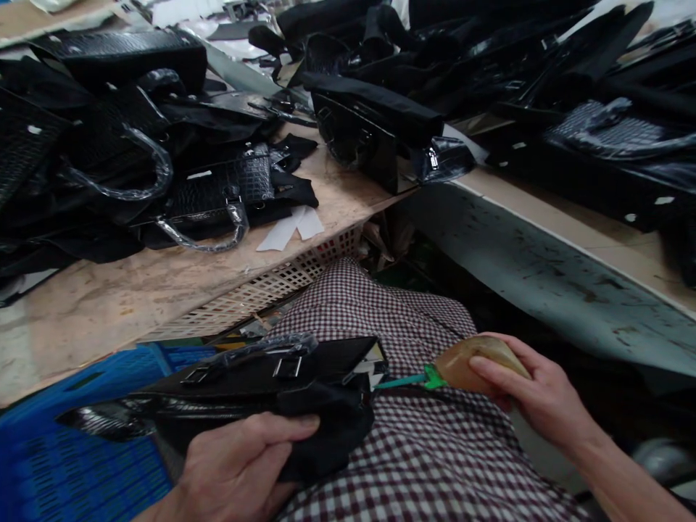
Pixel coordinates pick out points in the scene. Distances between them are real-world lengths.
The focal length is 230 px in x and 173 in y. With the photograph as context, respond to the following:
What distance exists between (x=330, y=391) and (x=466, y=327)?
40.8cm

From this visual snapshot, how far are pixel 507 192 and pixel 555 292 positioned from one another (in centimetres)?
24.8

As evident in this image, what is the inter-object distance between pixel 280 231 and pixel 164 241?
0.199 m

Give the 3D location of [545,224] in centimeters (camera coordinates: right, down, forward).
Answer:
(29.2, -7.2, 33.8)

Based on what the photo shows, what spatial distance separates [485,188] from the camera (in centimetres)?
37.9

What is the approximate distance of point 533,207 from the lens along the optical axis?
1.164ft

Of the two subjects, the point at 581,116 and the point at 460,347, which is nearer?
the point at 460,347

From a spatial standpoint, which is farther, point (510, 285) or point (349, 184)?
point (510, 285)

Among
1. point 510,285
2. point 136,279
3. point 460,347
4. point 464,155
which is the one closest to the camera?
point 460,347

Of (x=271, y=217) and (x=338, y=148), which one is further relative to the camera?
(x=338, y=148)

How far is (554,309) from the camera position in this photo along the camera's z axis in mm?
441

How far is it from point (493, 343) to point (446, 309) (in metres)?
0.301

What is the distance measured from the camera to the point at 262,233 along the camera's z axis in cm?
40.5

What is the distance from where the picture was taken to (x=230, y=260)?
0.383 meters

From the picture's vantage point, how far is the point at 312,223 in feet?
1.308

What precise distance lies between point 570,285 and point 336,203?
0.428 metres

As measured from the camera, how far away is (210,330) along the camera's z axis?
605mm

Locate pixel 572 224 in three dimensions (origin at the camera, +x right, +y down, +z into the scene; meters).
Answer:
(0.329, -0.072, 0.336)

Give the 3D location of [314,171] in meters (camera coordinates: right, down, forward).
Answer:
(-0.070, -0.250, 0.468)

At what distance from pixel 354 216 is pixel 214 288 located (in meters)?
0.284

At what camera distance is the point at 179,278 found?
373mm

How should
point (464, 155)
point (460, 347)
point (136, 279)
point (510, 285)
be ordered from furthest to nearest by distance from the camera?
point (510, 285) → point (136, 279) → point (464, 155) → point (460, 347)

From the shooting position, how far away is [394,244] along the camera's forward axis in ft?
3.193
